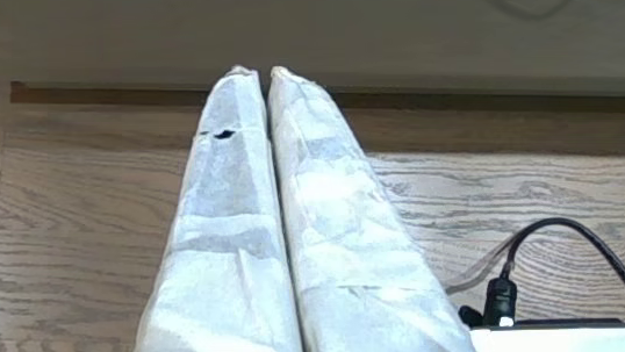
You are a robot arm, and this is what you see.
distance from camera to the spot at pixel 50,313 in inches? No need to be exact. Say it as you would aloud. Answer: thirty-five inches
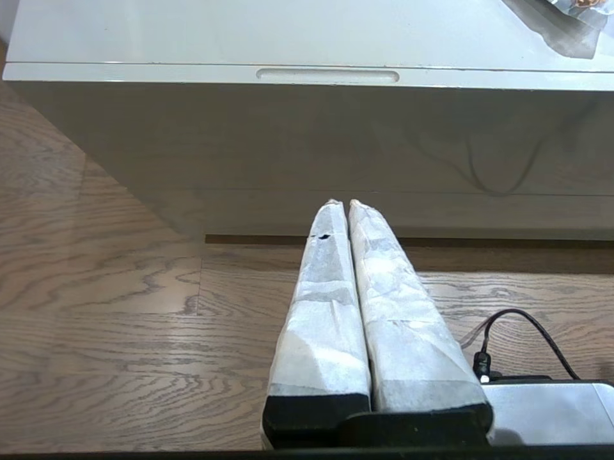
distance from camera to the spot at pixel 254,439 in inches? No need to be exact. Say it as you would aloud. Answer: thirty-three inches
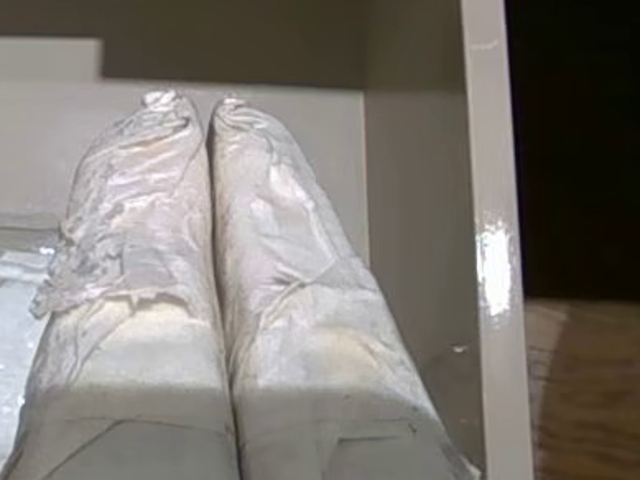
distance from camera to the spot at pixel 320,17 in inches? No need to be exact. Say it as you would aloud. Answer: twenty-one inches
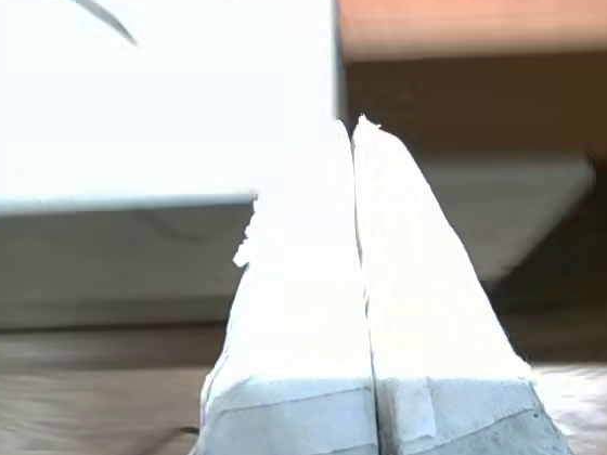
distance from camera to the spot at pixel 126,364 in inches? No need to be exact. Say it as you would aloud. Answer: forty-one inches
